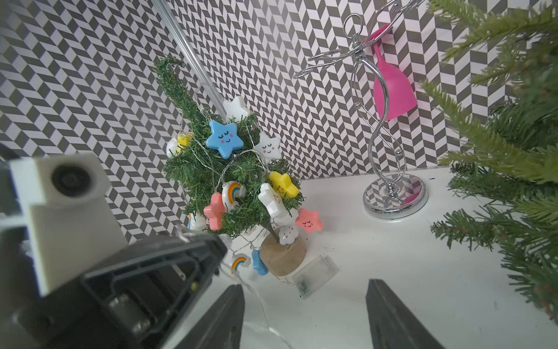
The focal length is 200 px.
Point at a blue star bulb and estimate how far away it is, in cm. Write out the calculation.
Location: (223, 140)
Edges: (208, 138), (243, 142)
Size in pixels = √((243 − 208)² + (142 − 138)²) = 35 px
Physical size ≈ 5.7 cm
Distance from the camera = focal length × physical size / size in pixels = 200 × 5.7 / 35 = 32.6 cm
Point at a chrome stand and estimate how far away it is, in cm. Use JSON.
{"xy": [396, 195], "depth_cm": 46.2}
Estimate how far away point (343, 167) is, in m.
0.67
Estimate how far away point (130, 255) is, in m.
0.12
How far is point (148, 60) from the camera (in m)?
0.71
